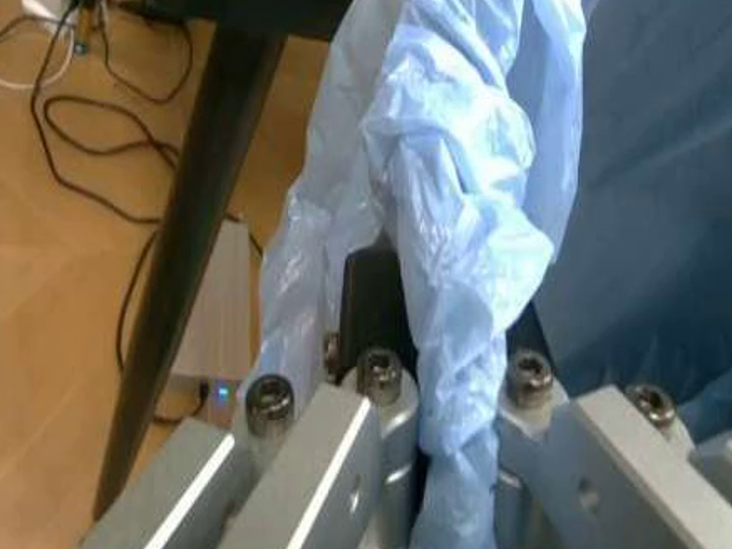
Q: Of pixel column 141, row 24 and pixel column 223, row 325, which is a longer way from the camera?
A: pixel column 141, row 24
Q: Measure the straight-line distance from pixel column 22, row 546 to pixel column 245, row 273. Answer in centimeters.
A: 45.0
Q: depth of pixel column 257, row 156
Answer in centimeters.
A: 120.3
